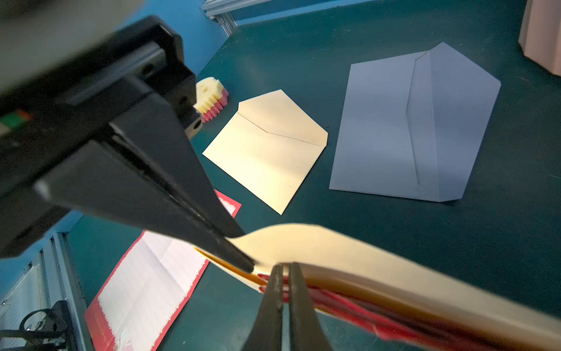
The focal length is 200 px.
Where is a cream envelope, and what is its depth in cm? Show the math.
Pixel: (269, 144)
Edges: (241, 184), (299, 107)
Span in pixels = √((299 − 241)² + (184 − 107)²) = 96 px
True span ≈ 14.6 cm
Distance = focal length × true span ÷ span in pixels = 200 × 14.6 ÷ 96 = 30.4 cm
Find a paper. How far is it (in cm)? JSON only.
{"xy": [419, 99], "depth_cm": 25.9}
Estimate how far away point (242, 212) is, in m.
0.284
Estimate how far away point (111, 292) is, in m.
0.306
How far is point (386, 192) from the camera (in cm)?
21.9
